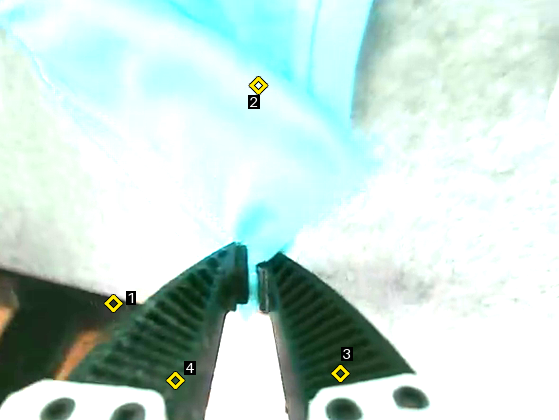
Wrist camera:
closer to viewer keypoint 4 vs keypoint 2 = keypoint 4
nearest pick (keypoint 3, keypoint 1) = keypoint 3
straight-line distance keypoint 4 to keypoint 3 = 1.3 in
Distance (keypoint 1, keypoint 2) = 7.5 in
